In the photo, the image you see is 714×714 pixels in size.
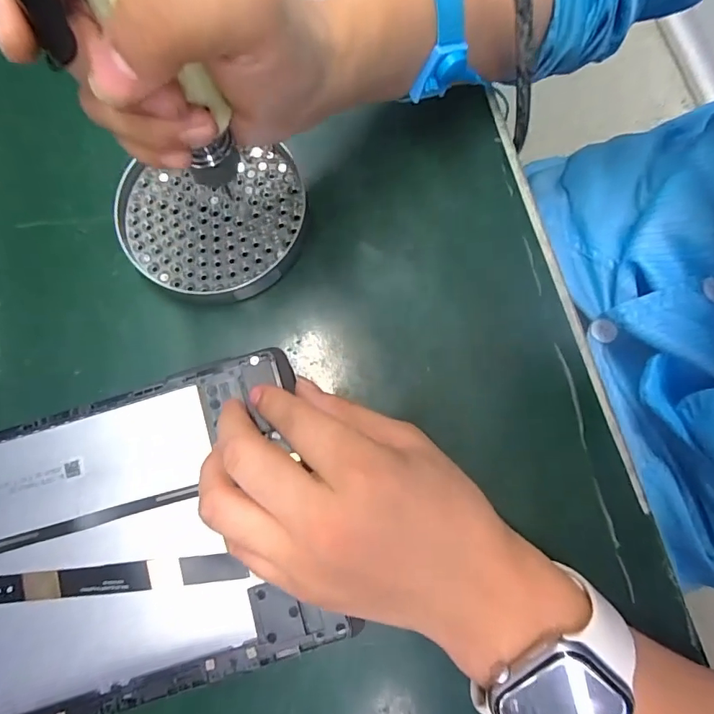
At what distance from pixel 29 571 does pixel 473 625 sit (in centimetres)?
21.6

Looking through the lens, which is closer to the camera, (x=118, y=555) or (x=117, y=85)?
(x=117, y=85)

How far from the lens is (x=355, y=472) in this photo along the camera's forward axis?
0.558 ft

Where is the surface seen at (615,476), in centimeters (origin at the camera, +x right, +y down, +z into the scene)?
(14.2, 6.6, 26.1)

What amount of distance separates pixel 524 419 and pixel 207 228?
0.730ft

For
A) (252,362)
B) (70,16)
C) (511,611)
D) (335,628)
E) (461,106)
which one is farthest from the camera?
(461,106)

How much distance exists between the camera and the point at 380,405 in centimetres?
26.7

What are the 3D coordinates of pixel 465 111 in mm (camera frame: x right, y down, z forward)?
(69, -159, 308)

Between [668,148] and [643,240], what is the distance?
0.412 ft

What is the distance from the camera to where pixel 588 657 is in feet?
0.562

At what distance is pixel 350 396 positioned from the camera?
26.8 centimetres

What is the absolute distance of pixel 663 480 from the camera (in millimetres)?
375

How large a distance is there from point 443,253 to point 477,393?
0.091 meters

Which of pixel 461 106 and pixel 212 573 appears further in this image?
pixel 461 106

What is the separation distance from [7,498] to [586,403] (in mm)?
320

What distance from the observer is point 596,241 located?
0.409 metres

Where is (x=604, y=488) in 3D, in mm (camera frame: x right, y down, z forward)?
(136, 73, 261)

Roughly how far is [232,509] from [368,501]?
58 millimetres

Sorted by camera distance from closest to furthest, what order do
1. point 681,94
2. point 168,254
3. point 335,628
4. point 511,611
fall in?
point 511,611 < point 335,628 < point 168,254 < point 681,94

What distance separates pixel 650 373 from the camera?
0.335 meters

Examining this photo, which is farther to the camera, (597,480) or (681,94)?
(681,94)

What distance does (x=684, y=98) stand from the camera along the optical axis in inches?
47.54

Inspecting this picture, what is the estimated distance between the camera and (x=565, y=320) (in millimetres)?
282
